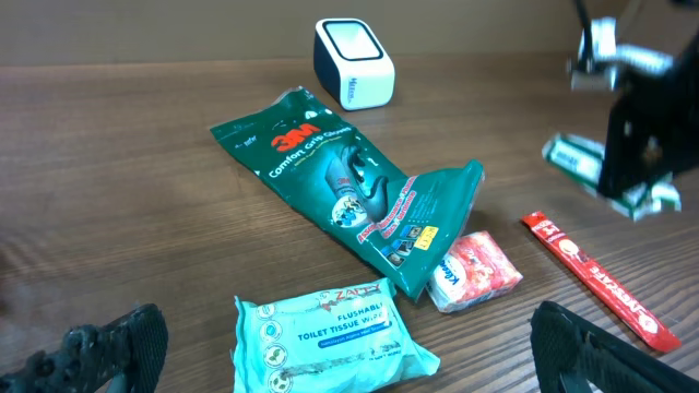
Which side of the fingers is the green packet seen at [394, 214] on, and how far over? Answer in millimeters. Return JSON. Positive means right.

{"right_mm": 41}

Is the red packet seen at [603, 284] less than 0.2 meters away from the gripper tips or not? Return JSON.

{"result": false}

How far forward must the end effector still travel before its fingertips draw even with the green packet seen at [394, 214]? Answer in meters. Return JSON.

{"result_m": 0.21}

